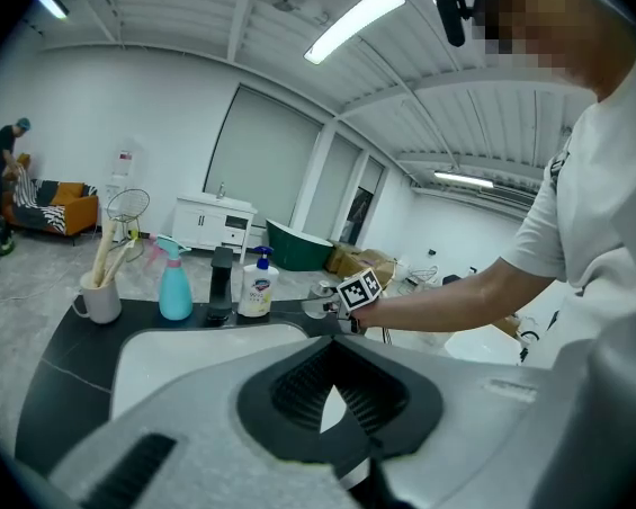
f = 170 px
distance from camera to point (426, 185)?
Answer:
around 421.4 cm
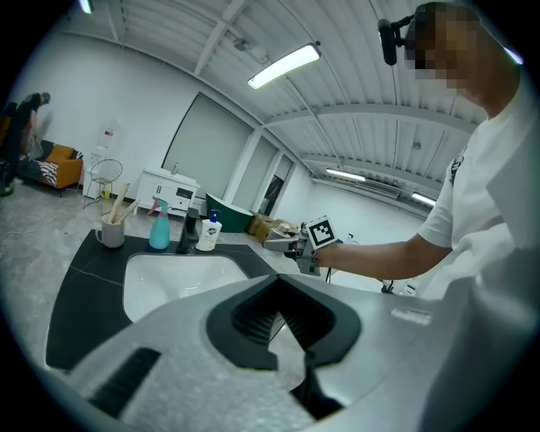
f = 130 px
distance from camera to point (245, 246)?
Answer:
around 78.5 cm
